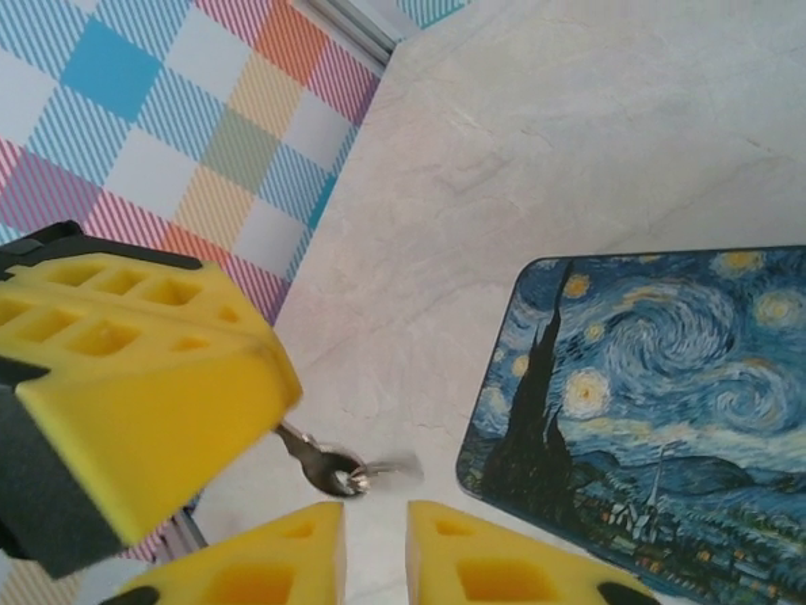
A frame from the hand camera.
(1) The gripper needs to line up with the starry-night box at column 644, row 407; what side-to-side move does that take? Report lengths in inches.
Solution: right 4in
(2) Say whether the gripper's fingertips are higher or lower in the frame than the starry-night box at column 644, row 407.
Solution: lower
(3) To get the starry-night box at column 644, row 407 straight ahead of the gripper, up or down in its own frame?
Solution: down
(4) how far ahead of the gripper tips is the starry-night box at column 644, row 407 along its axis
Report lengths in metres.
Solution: 0.11m
